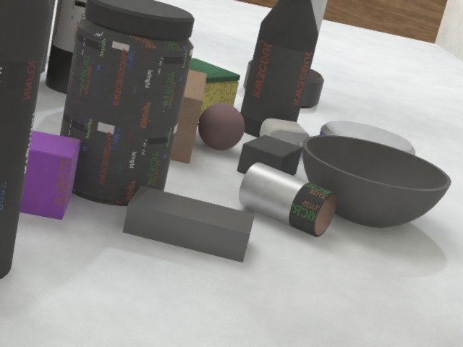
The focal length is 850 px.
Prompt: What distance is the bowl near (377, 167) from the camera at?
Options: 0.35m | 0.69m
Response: 0.69m

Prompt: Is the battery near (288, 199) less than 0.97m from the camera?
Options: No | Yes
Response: Yes

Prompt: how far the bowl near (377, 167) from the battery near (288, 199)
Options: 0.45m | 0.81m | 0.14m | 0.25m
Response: 0.14m

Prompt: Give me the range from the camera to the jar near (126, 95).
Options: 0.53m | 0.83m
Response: 0.53m

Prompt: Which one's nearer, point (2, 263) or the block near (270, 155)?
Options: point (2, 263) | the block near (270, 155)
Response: point (2, 263)

